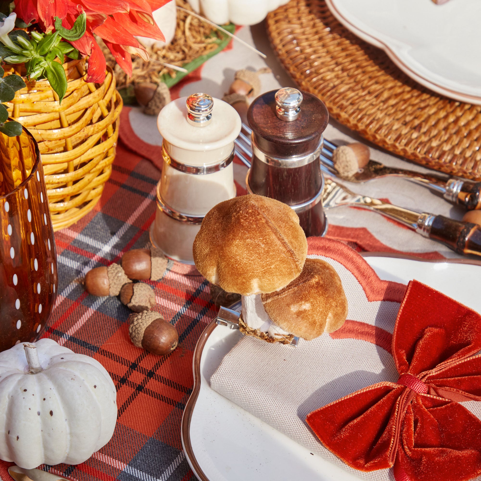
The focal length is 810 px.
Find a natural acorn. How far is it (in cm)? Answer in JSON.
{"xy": [152, 332], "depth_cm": 43.8}
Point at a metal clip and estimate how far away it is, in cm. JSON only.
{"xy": [233, 321], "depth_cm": 41.9}
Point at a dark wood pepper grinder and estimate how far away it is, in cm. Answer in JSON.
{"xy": [289, 153], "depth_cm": 43.6}
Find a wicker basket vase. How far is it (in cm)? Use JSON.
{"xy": [71, 138], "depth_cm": 44.9}
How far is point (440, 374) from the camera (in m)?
0.396
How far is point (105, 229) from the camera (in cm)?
50.6
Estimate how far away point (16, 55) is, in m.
0.390
